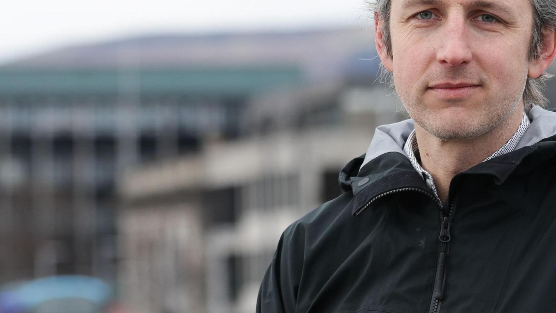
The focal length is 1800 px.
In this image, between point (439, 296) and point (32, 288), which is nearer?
point (439, 296)

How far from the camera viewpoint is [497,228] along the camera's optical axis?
2799 mm

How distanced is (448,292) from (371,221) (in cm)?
27

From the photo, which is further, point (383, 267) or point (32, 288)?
point (32, 288)

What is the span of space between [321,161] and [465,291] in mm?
75016

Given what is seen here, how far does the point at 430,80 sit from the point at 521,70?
0.15m

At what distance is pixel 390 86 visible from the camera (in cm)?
349

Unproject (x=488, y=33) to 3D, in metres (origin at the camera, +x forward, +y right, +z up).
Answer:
(2.90, 0.34, 0.20)

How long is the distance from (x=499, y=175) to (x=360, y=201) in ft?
0.94

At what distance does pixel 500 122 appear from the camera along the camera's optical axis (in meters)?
2.91

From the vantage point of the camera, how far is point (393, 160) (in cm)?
295

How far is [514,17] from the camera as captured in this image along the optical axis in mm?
2898

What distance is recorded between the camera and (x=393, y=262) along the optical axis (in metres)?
2.89

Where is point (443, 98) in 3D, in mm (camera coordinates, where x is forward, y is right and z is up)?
(2901, 266, 93)

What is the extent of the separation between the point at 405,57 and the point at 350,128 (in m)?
77.1

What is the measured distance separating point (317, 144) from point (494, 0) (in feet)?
247

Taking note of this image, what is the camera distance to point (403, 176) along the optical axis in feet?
9.50

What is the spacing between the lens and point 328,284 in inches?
118

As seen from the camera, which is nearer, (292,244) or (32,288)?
(292,244)

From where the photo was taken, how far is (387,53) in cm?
315

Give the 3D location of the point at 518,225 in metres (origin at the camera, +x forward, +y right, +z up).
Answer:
(2.78, 0.37, -0.11)
